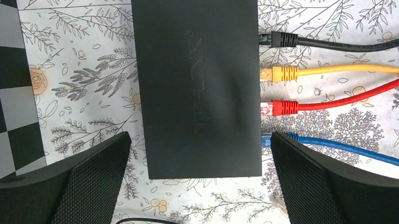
distance left right from fingers to the switch near (x=199, y=77)?
Answer:
Left by 3 millimeters
How far forward along the gripper's axis does the switch near (x=199, y=77) sit relative to the gripper's fingertips?
Answer:
58 millimeters
